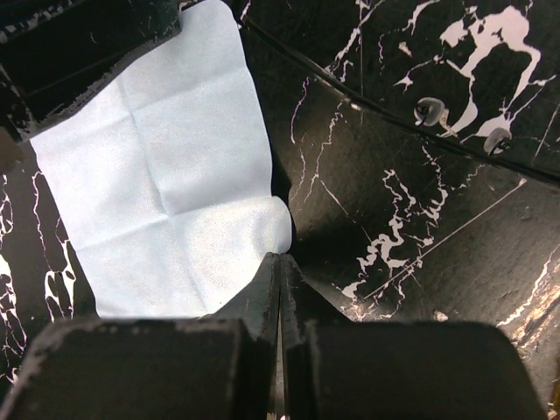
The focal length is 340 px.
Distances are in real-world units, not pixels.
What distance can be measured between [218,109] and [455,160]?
9.5 cm

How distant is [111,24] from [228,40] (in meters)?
0.047

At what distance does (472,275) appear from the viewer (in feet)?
0.421

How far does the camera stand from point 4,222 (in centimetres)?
21.3

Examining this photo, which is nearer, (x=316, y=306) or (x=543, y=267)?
(x=316, y=306)

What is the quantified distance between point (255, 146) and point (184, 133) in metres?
0.035

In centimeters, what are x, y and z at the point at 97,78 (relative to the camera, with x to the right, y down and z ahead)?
(-5.6, -4.1, 10.3)

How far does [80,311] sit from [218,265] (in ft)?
0.363

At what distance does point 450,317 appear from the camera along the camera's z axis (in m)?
0.135

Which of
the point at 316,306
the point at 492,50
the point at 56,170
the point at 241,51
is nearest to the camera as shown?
the point at 316,306

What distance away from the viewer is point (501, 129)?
0.114 m

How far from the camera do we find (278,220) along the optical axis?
14.8 cm

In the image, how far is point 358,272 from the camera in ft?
0.469

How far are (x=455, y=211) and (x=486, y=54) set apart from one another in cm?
5.3

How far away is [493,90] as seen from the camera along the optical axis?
0.112m

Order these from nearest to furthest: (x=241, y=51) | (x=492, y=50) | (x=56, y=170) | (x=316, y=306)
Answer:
(x=316, y=306) < (x=492, y=50) < (x=241, y=51) < (x=56, y=170)

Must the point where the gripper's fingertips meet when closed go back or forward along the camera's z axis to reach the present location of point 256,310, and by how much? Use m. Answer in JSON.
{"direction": "back", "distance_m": 0.064}

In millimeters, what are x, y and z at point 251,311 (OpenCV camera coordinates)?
(-8, 24, 84)

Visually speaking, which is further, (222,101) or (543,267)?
(222,101)

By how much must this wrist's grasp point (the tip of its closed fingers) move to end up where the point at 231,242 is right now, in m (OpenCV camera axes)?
(-0.022, -0.006, 0.009)

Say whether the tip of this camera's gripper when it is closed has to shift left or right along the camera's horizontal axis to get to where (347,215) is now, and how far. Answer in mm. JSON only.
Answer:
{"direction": "right", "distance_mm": 28}

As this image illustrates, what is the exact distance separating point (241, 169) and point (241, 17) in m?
0.059

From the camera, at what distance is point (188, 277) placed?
172mm

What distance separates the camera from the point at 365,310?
0.480ft

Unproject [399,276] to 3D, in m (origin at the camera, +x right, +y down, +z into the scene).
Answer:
(0.047, 0.025, 0.138)

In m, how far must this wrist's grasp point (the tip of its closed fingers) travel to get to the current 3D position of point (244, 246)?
0.018
